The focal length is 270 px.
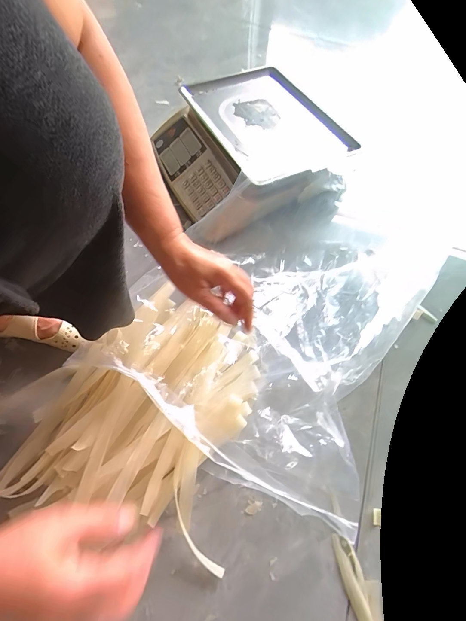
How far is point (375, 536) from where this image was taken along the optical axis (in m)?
0.35

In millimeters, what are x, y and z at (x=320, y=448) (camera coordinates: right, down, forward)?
(92, 145, 288)

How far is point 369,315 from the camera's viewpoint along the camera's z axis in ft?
1.18

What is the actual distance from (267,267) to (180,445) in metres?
0.31

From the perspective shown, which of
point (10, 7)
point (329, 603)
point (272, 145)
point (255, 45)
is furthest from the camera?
point (255, 45)

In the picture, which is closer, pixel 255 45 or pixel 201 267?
pixel 201 267

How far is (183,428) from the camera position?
28.2 centimetres

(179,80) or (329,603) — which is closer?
(329,603)

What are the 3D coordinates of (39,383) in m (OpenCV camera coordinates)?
(-0.280, 0.106, 0.396)

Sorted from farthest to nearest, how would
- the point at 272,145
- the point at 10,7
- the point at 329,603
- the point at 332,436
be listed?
the point at 272,145 > the point at 329,603 > the point at 332,436 > the point at 10,7

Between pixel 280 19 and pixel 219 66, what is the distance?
1.06m

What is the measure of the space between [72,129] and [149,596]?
1.494ft

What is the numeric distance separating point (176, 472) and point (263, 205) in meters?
0.45

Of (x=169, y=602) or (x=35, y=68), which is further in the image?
(x=169, y=602)

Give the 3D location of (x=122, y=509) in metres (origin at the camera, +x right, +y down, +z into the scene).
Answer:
(-0.105, 0.189, 0.260)

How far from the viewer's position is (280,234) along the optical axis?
0.54m

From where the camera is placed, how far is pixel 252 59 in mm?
1061

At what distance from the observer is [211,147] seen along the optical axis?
0.55 m

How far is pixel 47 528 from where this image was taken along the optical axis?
0.728 ft

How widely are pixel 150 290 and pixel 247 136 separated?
39.4 cm

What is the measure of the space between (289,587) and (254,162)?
2.390 ft

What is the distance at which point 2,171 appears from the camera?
119 mm

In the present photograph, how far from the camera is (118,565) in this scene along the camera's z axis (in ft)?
0.76
